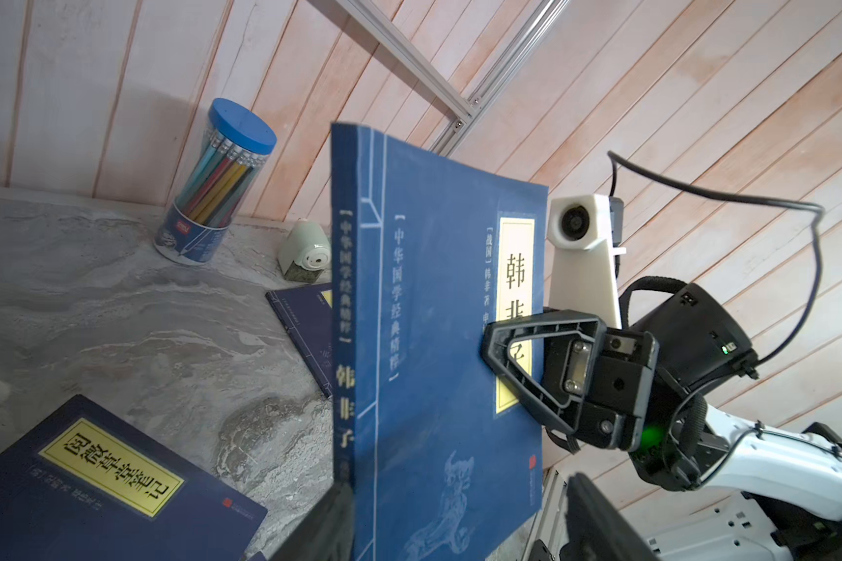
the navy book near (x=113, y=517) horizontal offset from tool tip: 26.7 cm left
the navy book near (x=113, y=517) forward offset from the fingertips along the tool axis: 9.4 cm
